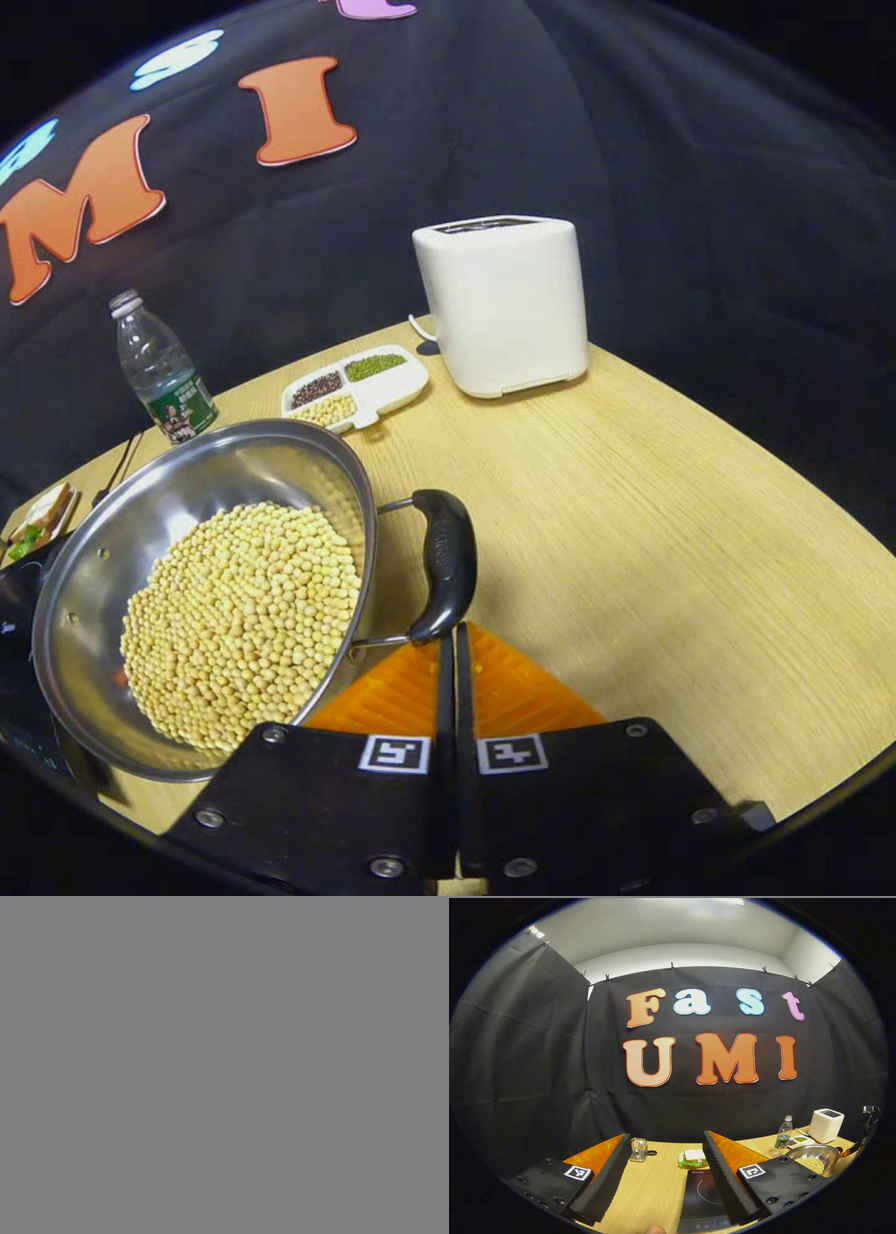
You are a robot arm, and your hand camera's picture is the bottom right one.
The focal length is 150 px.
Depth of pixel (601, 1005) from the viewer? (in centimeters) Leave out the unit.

86.8

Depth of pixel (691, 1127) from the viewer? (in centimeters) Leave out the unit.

76.9

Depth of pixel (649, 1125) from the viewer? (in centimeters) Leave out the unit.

81.4

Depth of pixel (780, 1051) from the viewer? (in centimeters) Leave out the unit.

73.2

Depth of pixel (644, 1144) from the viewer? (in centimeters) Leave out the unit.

54.5

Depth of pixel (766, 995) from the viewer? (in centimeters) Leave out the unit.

75.7

